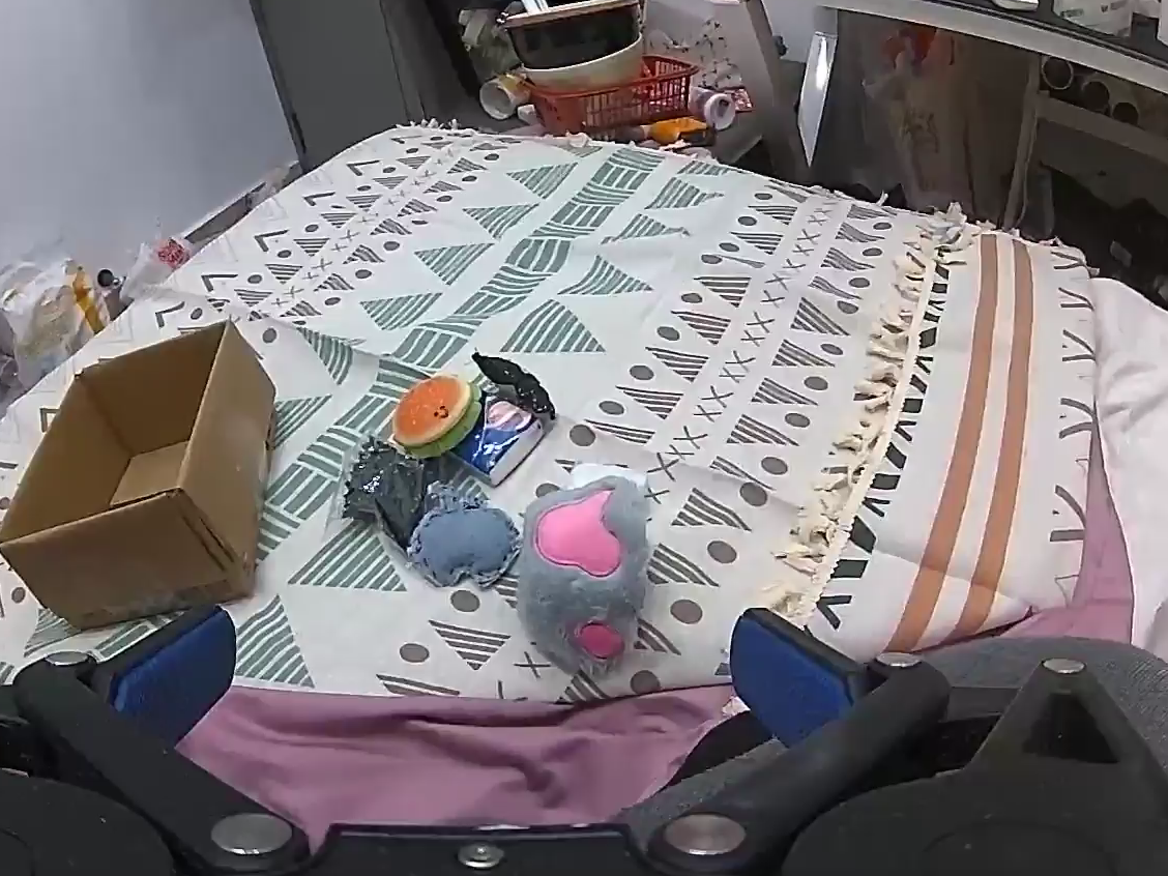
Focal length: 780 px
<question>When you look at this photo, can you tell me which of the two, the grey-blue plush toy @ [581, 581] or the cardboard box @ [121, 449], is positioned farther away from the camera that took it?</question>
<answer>Probably the cardboard box.</answer>
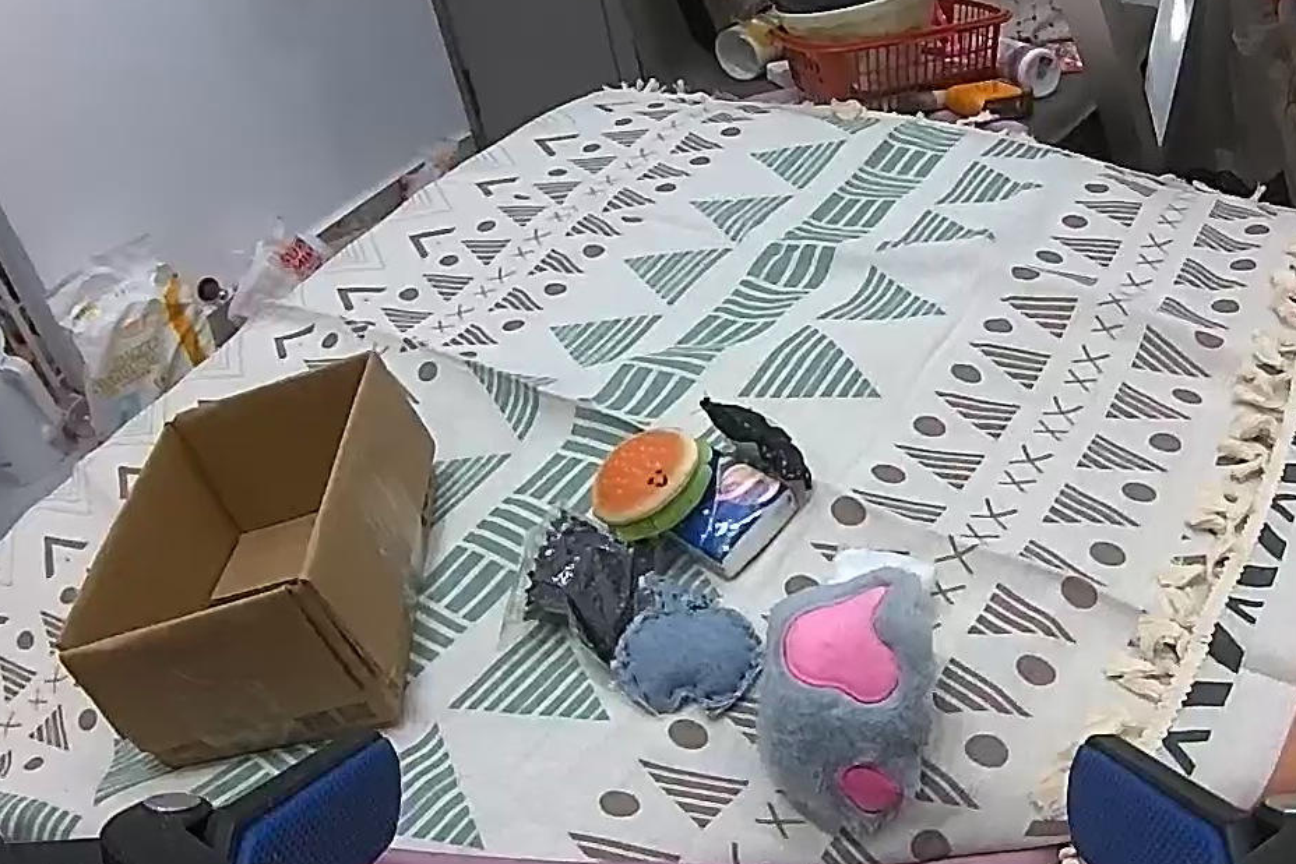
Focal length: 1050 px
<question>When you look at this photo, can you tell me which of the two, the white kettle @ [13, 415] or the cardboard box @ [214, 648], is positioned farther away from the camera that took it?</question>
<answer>Probably the white kettle.</answer>
